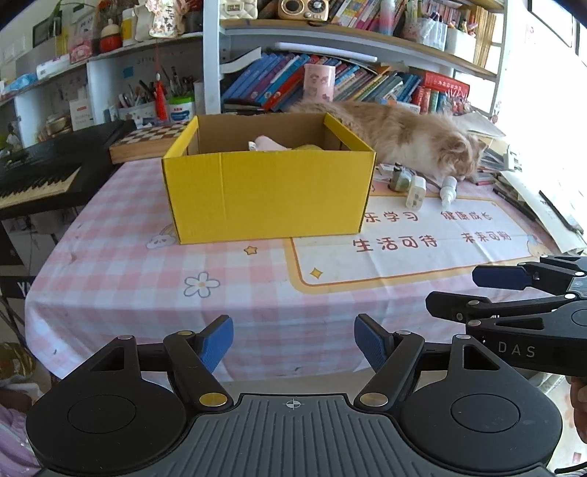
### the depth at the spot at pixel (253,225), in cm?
32.3 cm

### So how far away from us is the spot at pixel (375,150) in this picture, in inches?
22.3 in

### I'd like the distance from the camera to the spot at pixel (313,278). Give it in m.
0.295 m

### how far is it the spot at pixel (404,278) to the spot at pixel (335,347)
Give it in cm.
11.9 cm

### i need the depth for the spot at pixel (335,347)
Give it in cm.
32.1 cm

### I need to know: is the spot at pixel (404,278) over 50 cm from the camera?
no

